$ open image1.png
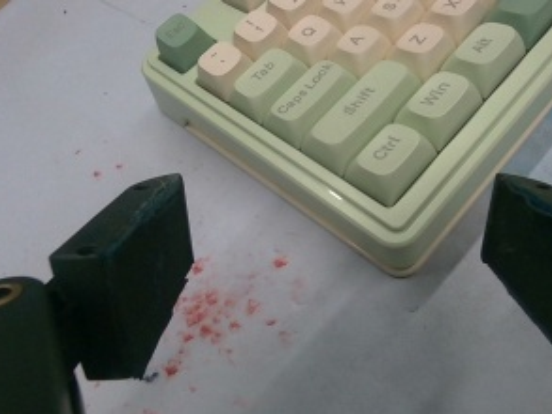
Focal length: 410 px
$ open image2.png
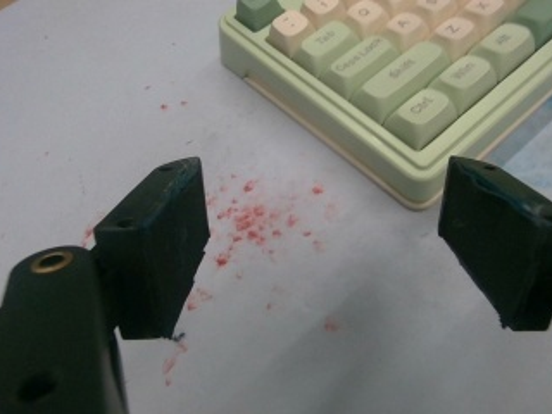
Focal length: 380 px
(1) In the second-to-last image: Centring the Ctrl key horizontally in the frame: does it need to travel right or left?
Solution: Left
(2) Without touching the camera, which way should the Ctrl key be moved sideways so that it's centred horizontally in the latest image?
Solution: Left
